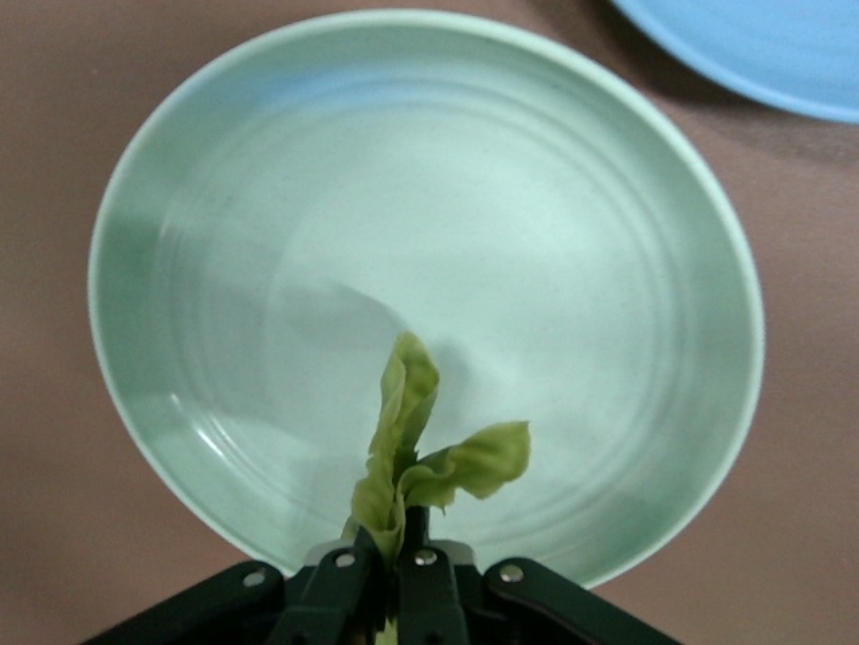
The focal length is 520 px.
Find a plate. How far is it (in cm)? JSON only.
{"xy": [537, 242], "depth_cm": 15.1}
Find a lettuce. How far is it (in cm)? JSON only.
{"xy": [470, 465], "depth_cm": 13.9}
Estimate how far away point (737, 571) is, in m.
0.199
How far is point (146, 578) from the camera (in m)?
0.257
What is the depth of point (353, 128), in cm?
14.8
